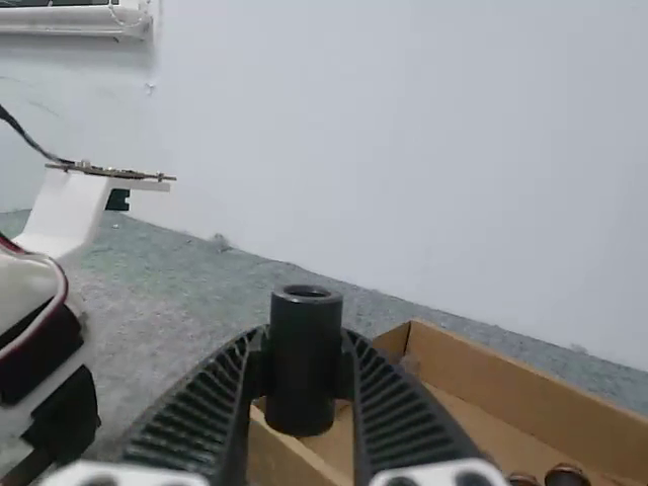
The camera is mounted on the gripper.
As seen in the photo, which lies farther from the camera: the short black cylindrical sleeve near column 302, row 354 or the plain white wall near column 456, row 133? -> plain white wall
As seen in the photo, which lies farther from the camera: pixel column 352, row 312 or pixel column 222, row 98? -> pixel column 222, row 98
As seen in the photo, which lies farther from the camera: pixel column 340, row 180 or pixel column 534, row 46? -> pixel column 340, row 180
